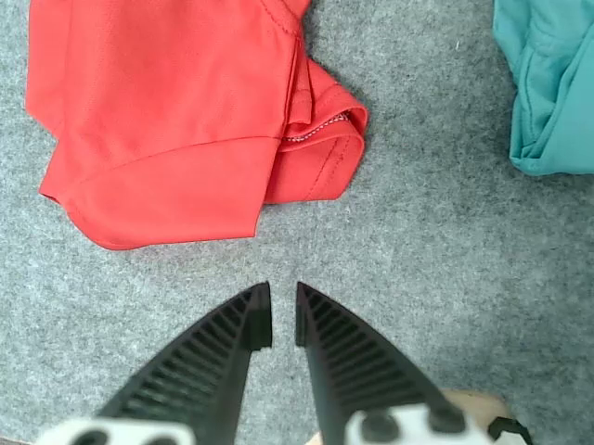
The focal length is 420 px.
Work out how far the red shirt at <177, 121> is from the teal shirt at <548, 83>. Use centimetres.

19.1 centimetres

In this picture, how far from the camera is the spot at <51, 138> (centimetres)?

26.6 centimetres

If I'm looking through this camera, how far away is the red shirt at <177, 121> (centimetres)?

23.1 centimetres

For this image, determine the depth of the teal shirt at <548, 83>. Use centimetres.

20.6 centimetres

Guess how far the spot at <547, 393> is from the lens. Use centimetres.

23.2 centimetres

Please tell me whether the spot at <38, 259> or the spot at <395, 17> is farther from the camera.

The spot at <38, 259>

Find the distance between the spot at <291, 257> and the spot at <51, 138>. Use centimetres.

17.1 centimetres

